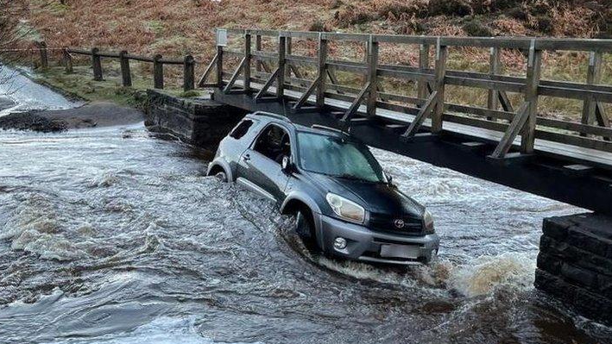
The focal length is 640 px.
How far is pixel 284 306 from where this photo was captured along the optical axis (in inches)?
249

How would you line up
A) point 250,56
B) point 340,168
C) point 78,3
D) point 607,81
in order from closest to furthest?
point 340,168
point 250,56
point 607,81
point 78,3

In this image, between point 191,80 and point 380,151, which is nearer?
point 380,151

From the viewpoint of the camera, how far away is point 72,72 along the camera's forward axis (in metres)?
25.4

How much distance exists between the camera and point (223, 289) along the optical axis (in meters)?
6.64

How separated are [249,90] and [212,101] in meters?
2.00

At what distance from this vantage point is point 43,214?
8689 mm

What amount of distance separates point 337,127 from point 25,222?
17.0ft

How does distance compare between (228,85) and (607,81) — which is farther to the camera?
(607,81)

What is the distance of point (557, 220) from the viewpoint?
22.2ft

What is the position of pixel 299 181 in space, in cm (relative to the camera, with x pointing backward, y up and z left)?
(-786, -11, 8)

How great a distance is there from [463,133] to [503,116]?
0.65 m

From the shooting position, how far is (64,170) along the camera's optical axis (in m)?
11.9

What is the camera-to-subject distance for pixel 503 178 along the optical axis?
7788mm

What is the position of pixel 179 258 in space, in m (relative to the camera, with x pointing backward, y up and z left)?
(-7.43, -0.99, 1.45)

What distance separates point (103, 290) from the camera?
20.9 ft

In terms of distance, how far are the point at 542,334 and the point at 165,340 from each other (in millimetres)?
3452

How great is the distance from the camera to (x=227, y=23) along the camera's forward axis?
96.8ft

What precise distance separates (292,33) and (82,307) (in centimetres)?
730

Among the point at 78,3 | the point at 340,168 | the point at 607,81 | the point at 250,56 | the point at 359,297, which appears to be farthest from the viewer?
the point at 78,3

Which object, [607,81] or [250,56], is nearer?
[250,56]

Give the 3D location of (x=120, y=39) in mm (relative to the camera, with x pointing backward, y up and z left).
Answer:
(-29511, 6129, 8546)

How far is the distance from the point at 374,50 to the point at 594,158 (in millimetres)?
3912
